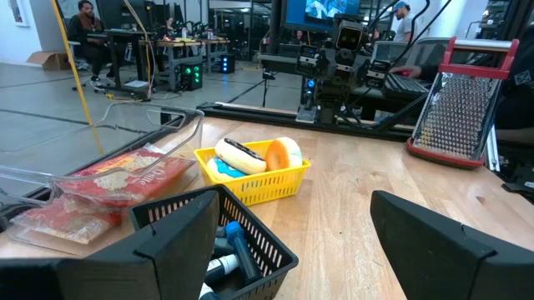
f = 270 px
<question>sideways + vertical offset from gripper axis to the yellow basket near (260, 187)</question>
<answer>23 millimeters left / 121 millimeters down</answer>
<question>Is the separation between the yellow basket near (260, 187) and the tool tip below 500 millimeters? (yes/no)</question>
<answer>yes</answer>
